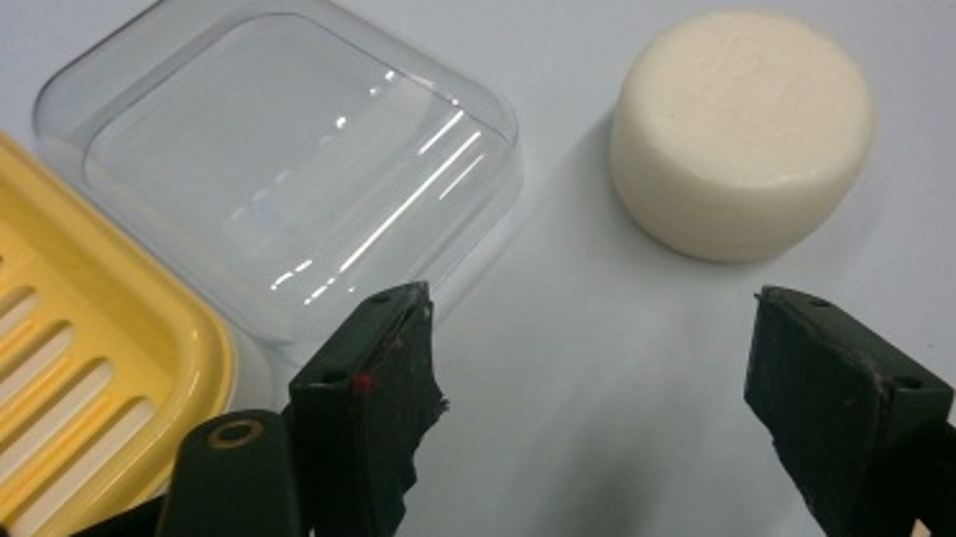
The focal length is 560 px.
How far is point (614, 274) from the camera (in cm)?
15.8
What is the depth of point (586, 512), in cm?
13.4
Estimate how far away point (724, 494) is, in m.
0.134
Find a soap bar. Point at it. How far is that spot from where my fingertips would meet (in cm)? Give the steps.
Where the fingertips would meet: at (589, 344), depth ≈ 11.4 cm
Soap bar: at (742, 126), depth ≈ 13.1 cm
Forward = object depth - fingertip depth = 13.1 - 11.4 = 1.7 cm
Right of the fingertips ≈ 3.8 cm
Down from the fingertips ≈ -5.0 cm
Straight-line distance = √(forward² + right² + down²) = √(1.7² + 3.8² + (-5.0)²) = 6.5 cm
